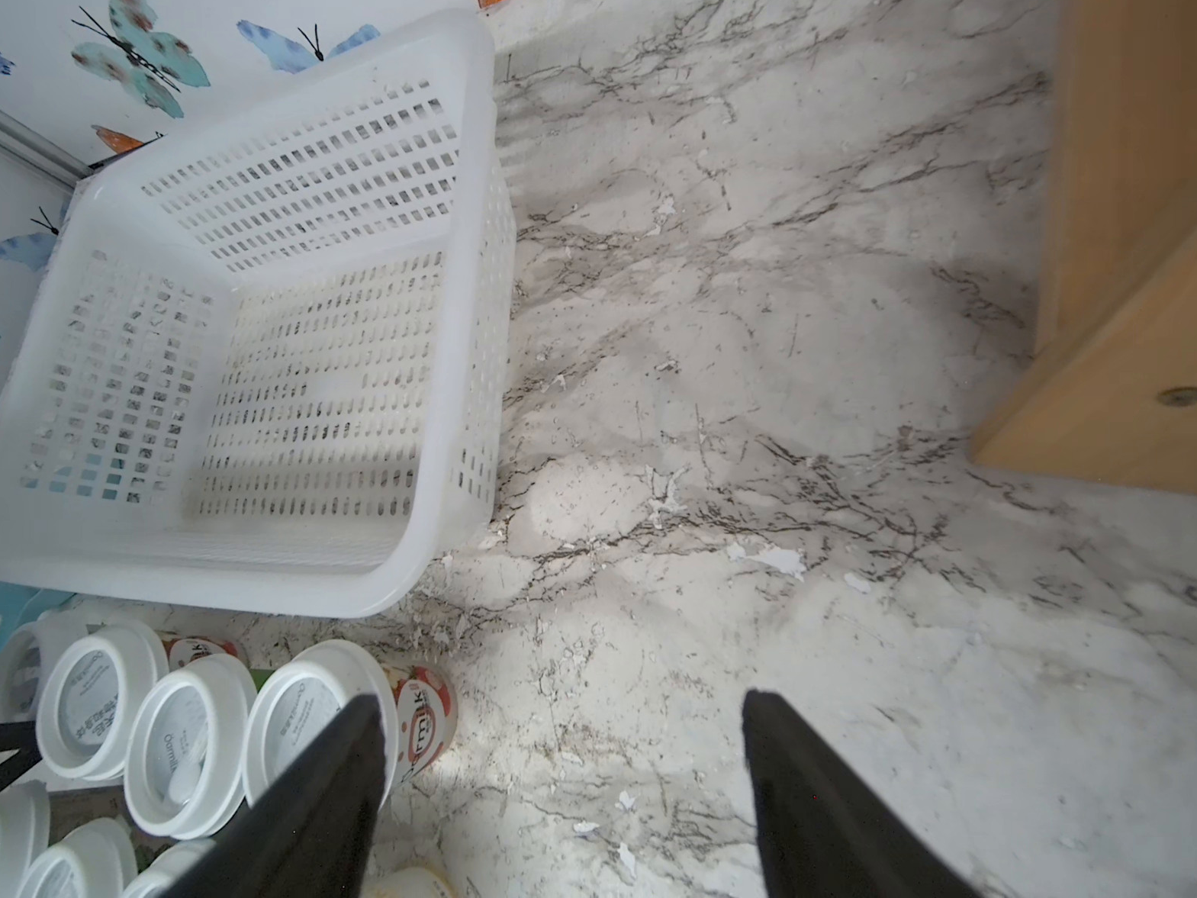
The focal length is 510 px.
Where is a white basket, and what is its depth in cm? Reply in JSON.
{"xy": [244, 432], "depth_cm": 38.3}
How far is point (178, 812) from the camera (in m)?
0.229
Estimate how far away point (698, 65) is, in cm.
31.0
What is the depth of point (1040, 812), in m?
0.174
